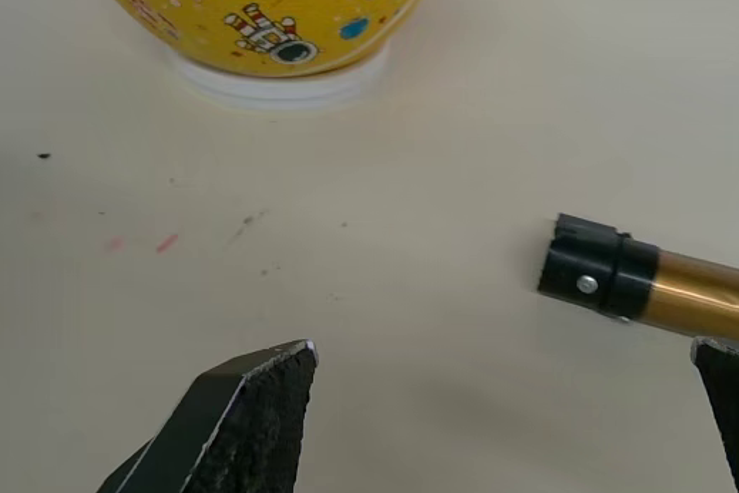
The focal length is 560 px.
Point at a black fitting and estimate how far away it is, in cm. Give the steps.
Pixel: (601, 270)
Endpoints: (549, 252), (652, 284)
Apparent size = sqrt((652 - 549)^2 + (284 - 252)^2) = 108 px
Actual size: about 3.8 cm
Distance = focal length * actual size / apparent size = 560 * 3.8 / 108 = 19.7 cm
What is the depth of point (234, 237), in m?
0.226
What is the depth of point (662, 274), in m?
0.198
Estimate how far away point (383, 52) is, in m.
0.295
